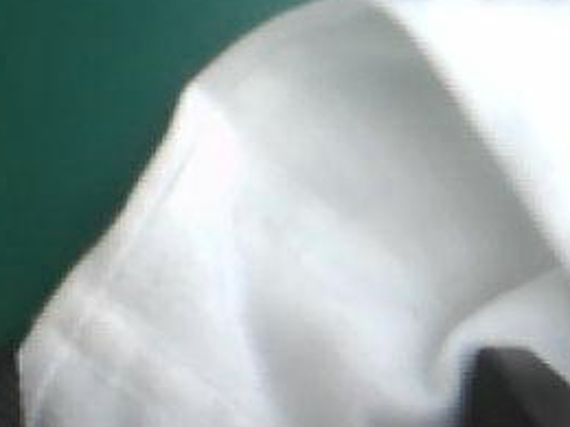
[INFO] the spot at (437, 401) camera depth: 12.2 cm
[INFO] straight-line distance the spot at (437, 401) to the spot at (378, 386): 0.7 cm
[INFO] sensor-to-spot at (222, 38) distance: 12.8 cm
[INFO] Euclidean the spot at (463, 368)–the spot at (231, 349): 2.6 cm
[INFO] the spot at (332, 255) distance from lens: 12.4 cm
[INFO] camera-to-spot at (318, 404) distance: 12.3 cm
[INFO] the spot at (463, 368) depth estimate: 12.2 cm
